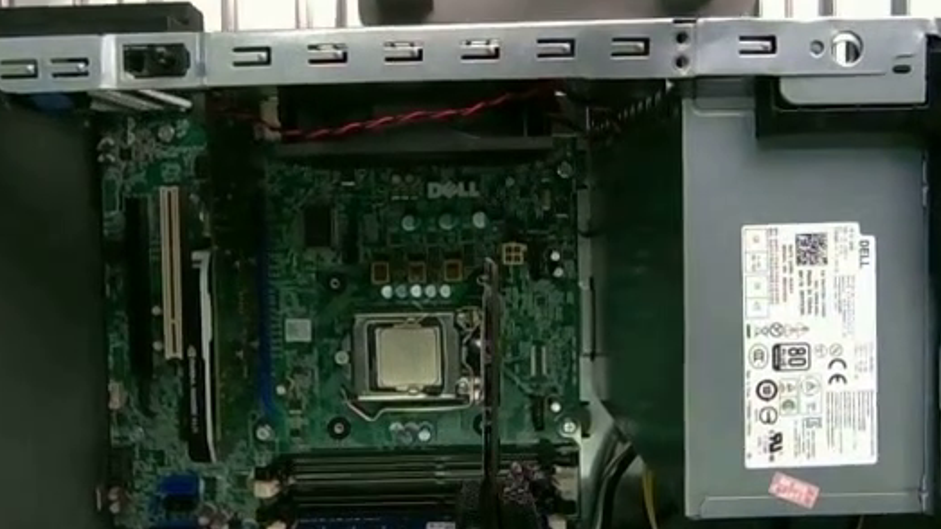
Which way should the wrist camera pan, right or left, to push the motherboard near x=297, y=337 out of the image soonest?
right
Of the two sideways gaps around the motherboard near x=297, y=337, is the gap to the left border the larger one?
no
